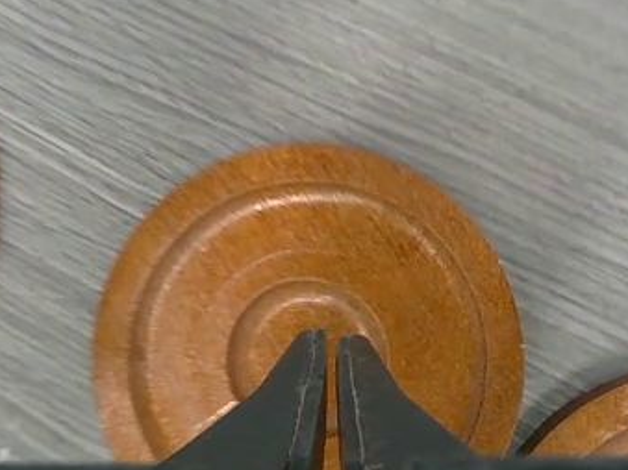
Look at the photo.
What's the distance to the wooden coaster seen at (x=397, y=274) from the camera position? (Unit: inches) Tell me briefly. Roughly 7.2 inches.
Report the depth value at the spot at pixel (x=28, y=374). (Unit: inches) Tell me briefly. 7.9 inches from the camera.
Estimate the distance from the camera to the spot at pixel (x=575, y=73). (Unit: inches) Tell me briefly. Its depth is about 7.6 inches.
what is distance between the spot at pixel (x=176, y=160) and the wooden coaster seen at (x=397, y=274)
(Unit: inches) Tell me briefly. Around 2.7 inches, point to point.
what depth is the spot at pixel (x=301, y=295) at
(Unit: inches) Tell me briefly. The camera is 7.3 inches from the spot at pixel (x=301, y=295).
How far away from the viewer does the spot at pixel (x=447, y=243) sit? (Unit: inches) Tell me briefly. It's about 7.1 inches away.
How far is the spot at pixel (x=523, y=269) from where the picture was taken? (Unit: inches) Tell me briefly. Its depth is about 7.4 inches.
